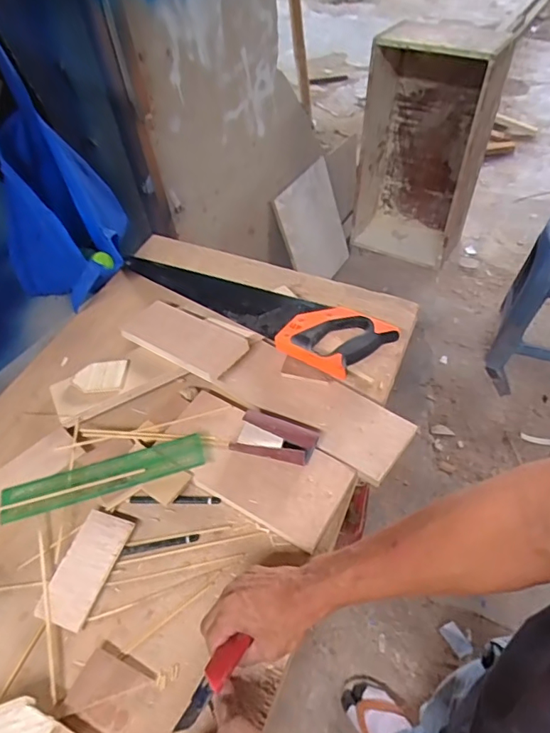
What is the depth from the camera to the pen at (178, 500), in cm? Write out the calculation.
Edges: (129, 499), (220, 500)
Real size across the line of sight ~ 11.5 cm
Size in pixels = sqrt((220 - 129)**2 + (500 - 499)**2) = 91 px
Focal length ~ 510 px
Depth = focal length * real size / size in pixels = 510 * 11.5 / 91 = 64.5 cm
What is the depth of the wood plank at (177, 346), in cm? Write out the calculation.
Edges: (136, 315), (234, 364)
Real size across the line of sight ~ 16.7 cm
Size in pixels = sqrt((234 - 136)**2 + (364 - 315)**2) = 110 px
Depth = focal length * real size / size in pixels = 510 * 16.7 / 110 = 77.4 cm
